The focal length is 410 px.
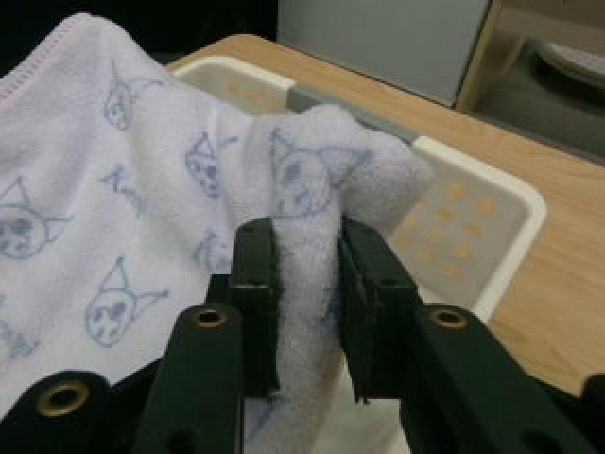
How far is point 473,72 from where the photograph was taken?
125.3cm

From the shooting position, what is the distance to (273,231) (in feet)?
0.321

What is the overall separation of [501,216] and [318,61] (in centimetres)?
30.4

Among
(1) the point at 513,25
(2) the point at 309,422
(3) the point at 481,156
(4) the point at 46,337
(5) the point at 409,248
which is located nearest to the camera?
(2) the point at 309,422

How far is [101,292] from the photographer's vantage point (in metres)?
0.115

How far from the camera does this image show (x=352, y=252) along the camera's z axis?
0.292 ft

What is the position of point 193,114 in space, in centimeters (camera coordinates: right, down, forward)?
(-3.7, -3.8, 13.7)

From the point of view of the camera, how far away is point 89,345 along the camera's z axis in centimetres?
10.4

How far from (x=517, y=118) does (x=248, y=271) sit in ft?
5.132

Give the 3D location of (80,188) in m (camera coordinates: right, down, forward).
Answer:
(-0.077, -0.013, 0.136)

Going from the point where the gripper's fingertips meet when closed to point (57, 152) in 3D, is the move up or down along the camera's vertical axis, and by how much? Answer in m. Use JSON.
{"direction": "up", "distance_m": 0.033}

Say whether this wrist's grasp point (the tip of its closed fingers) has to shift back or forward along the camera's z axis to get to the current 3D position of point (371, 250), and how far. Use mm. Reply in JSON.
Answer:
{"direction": "back", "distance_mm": 25}

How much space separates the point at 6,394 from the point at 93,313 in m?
0.029

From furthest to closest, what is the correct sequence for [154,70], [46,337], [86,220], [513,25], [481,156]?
[513,25]
[481,156]
[154,70]
[86,220]
[46,337]

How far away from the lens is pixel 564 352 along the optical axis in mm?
226

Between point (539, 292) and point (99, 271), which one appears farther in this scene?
point (539, 292)

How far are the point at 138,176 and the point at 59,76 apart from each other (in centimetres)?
5.9

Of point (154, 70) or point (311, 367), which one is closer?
point (311, 367)

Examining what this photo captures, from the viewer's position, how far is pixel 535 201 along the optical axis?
18.1cm

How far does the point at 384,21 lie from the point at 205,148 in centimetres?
132.1

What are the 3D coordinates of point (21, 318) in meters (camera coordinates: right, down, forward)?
(-0.082, 0.027, 0.113)

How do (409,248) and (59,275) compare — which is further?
(409,248)

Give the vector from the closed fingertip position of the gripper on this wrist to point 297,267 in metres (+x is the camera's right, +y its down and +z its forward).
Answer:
(0.000, 0.003, -0.021)

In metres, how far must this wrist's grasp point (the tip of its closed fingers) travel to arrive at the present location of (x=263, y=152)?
0.029

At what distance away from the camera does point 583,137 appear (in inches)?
53.54

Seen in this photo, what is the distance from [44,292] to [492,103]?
161.2 centimetres

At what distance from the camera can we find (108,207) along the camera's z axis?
13.2cm
